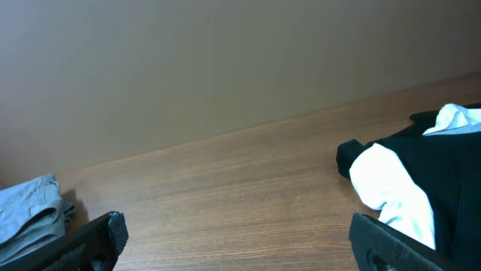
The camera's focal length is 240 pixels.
- the white garment located at <389, 193> axial distance ahead of gripper: 15.9 cm
- gripper advance to level with the black garment located at <440, 158>: 20.8 cm
- L/R of the black garment located at <440, 158> w.r.t. gripper: right
- end effector lateral offset to the white garment located at <389, 193>: right: 17.6 cm
